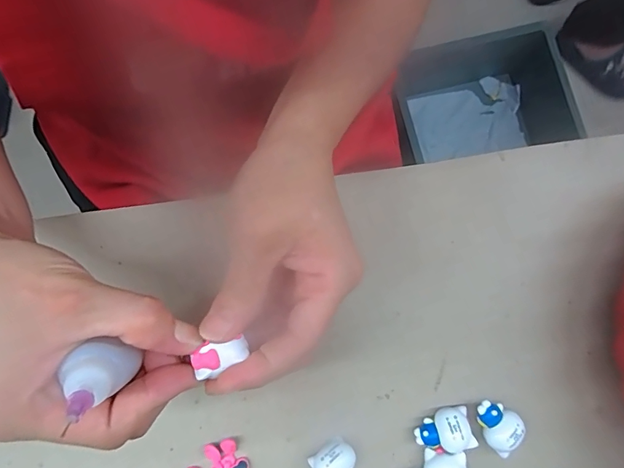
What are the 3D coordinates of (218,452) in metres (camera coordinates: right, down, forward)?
(-0.058, 0.138, 0.264)

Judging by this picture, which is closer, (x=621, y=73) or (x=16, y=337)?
(x=16, y=337)

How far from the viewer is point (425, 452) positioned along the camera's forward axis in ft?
0.86

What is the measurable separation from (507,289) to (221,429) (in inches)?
8.24

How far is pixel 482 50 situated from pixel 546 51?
14.7 centimetres

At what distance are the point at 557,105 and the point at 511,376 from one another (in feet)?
2.87

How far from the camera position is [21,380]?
0.16m

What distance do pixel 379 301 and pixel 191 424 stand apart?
0.474ft

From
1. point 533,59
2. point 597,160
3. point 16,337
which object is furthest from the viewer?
point 533,59

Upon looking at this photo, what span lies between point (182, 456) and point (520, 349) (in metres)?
0.23

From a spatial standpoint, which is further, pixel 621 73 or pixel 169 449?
pixel 621 73

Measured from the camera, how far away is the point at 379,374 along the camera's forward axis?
276 millimetres

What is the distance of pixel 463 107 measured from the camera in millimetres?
1080

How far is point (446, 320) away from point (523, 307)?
54 millimetres

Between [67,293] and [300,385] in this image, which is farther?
[300,385]

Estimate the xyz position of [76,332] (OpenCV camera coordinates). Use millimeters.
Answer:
(-92, 39, 170)

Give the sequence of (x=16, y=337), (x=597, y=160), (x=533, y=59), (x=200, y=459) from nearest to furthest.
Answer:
(x=16, y=337) → (x=200, y=459) → (x=597, y=160) → (x=533, y=59)

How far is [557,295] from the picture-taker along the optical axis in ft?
0.93

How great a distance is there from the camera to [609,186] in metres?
0.29

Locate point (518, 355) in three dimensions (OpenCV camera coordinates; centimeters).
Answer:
(13.9, 8.2, 27.9)

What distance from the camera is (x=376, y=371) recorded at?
0.907 feet

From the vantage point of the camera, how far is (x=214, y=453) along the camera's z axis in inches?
10.39

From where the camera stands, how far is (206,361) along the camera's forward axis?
0.19 m
